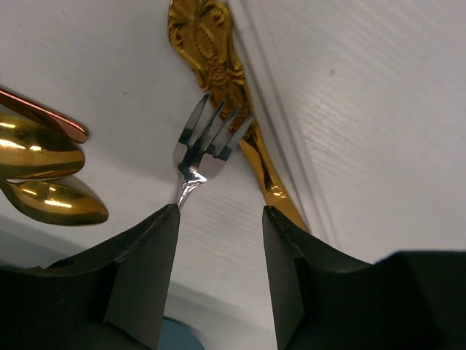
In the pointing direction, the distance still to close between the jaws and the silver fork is 1 in.
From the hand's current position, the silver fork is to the left.
